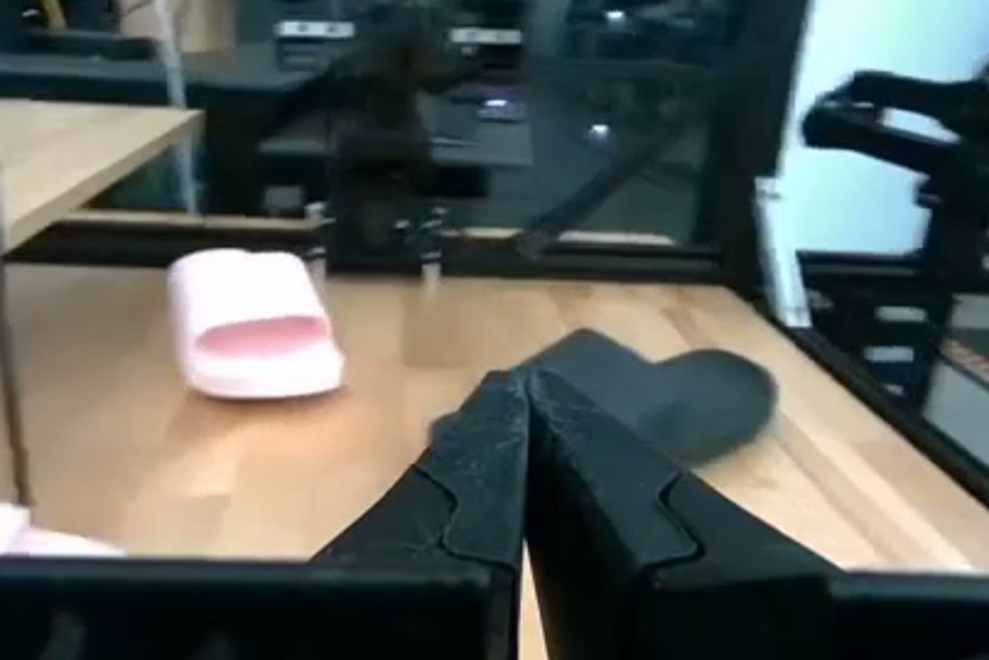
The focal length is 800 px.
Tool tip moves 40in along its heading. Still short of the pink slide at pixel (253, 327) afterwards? No
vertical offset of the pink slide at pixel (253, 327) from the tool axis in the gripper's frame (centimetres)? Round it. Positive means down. 16
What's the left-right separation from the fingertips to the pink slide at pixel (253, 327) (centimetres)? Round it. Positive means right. -14
